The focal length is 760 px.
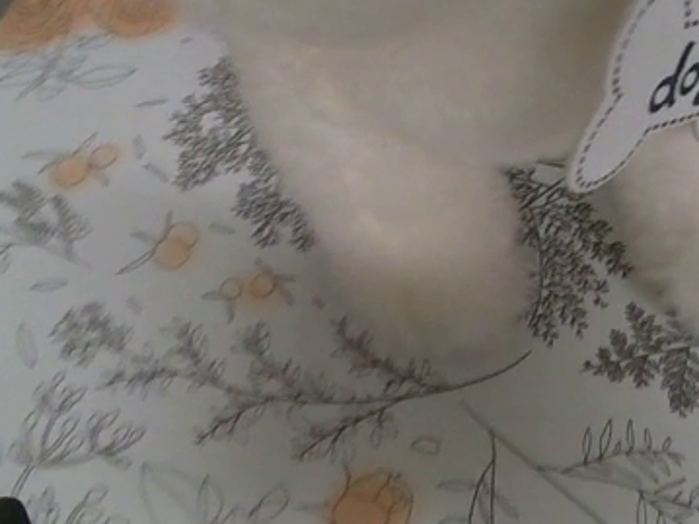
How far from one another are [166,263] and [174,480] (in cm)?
6.1

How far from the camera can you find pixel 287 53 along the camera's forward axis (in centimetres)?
13.5

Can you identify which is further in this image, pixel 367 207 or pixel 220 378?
pixel 220 378

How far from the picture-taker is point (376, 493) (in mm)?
184

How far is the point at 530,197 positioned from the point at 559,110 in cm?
9.3

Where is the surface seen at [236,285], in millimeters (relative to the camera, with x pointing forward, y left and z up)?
(215, 31, -7)

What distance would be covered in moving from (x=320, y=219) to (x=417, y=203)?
2.6 cm

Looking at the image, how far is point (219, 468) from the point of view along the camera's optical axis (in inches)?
7.63

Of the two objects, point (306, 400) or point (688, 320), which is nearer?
point (688, 320)

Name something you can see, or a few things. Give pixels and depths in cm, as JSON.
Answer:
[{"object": "white plush dog", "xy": [499, 18], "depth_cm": 10.7}]

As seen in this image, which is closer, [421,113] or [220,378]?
[421,113]

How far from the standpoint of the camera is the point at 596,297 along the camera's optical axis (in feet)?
0.64

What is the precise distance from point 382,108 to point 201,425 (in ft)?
0.35

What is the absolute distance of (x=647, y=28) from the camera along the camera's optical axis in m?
0.10

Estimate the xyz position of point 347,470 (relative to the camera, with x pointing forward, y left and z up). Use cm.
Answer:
(18.8, 0.0, -5.1)

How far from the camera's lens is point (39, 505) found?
0.20 m

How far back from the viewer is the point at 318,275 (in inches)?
8.31

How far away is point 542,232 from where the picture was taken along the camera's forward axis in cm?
20.4
